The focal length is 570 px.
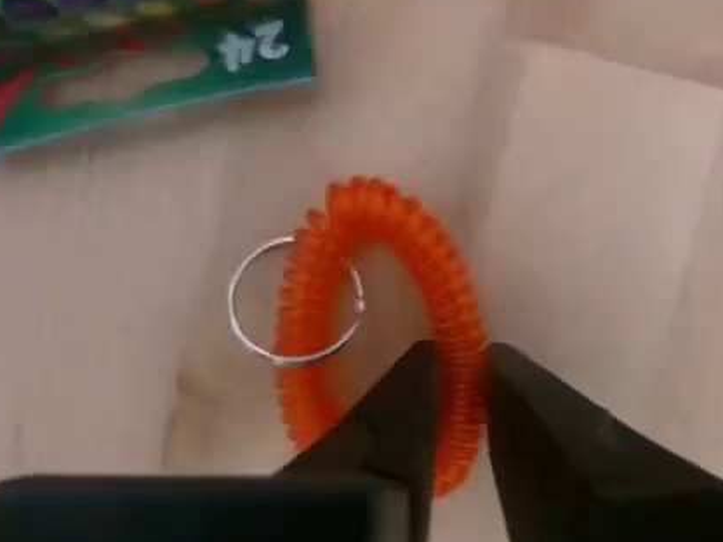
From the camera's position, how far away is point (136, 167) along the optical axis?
0.111 meters

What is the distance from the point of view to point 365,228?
0.339ft

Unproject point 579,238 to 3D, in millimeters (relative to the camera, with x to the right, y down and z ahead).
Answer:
(42, -6, 105)

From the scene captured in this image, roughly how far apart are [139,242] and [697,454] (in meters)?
0.117

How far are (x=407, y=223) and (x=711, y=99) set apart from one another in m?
0.063

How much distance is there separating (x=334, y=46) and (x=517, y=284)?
57mm

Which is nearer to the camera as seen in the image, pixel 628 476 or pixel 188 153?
pixel 628 476

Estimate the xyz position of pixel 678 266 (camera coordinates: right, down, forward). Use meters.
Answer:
(0.062, -0.001, 0.104)

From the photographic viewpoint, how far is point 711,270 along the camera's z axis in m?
0.103

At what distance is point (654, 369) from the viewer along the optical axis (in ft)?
0.347

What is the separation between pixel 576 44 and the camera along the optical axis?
102 mm

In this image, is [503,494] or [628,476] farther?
[503,494]

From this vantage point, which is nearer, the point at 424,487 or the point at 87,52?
the point at 424,487

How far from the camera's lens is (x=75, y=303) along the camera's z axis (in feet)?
0.376

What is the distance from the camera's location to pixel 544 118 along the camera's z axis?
0.104 metres

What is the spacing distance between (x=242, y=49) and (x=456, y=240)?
51 millimetres

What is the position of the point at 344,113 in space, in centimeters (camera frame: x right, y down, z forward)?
(-0.3, -3.0, 10.7)

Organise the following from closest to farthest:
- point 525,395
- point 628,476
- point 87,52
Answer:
point 628,476, point 525,395, point 87,52

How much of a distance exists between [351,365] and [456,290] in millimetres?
26

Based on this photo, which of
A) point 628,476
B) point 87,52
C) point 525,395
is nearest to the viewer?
point 628,476

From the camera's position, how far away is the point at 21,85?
0.341 feet

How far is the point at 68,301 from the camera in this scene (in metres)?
0.115

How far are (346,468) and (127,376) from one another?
7.0 cm
